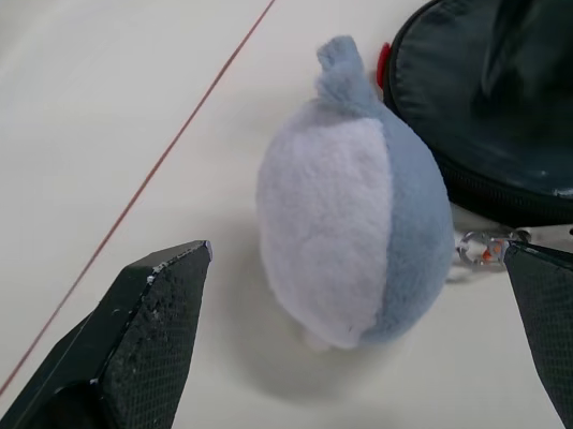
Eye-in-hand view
Prompt: From where this photo was taken, how far away is the grey-white plush charm, in centimetres?
Response: ~11.6 cm

Prompt: 20 cm: is the grey-white plush charm wider than that? Write 1 for yes and 0 for no.
Response: 0

